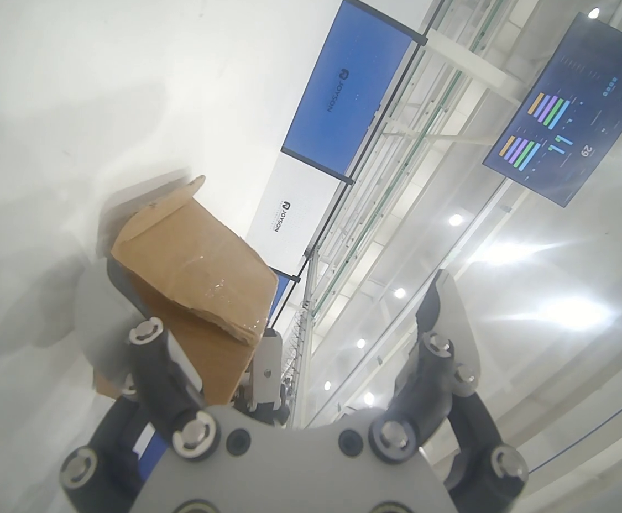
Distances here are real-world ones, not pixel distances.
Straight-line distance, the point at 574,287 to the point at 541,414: 1.85 metres.
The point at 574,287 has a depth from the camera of 3.43 metres.
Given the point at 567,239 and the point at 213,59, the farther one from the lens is the point at 567,239.
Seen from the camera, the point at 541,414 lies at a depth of 3.63 metres.
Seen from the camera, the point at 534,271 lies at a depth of 3.83 metres.
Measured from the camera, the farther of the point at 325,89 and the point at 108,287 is the point at 325,89.
